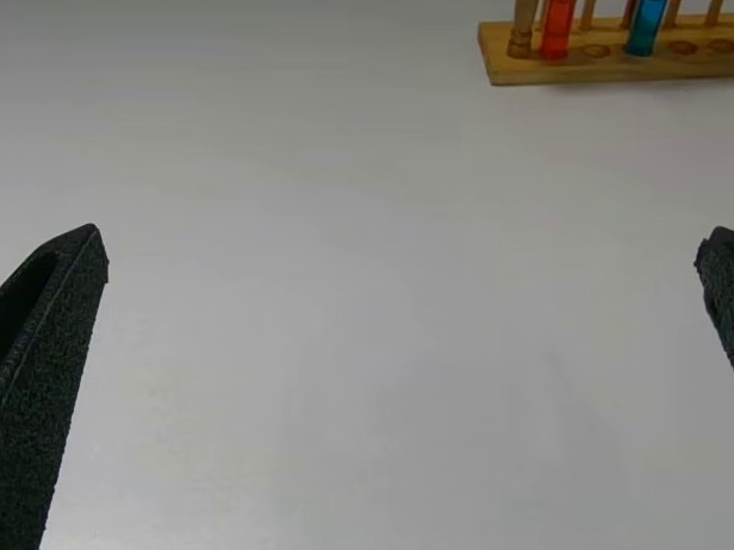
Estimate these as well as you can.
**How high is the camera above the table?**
The camera is at 11.4 inches.

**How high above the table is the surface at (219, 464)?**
It's 0.0 inches up.

